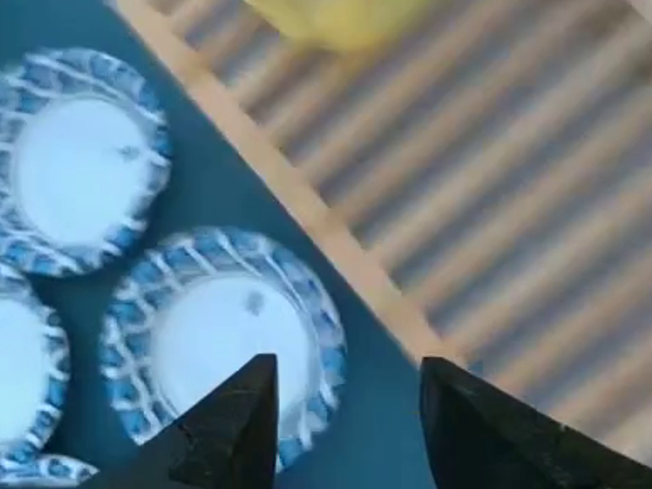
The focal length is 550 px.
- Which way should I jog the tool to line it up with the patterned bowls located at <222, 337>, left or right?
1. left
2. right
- 1
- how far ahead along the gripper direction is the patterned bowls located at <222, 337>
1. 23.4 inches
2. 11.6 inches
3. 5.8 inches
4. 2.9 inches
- 2
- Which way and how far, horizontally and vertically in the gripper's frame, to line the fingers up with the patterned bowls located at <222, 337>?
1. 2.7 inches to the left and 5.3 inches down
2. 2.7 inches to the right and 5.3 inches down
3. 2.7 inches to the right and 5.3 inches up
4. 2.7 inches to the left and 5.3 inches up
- 1
